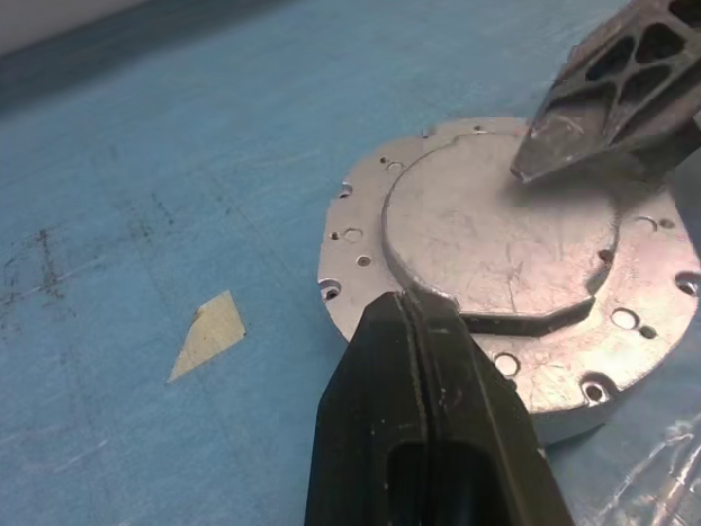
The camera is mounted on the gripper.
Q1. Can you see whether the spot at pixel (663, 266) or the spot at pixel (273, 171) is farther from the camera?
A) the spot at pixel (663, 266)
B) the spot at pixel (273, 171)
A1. B

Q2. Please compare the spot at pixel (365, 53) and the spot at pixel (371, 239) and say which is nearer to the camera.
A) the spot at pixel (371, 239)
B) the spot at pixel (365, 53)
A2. A

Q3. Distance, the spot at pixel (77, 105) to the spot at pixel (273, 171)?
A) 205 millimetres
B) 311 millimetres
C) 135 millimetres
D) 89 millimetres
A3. A

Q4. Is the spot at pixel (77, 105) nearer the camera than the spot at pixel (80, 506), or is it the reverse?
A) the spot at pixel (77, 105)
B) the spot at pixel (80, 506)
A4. B

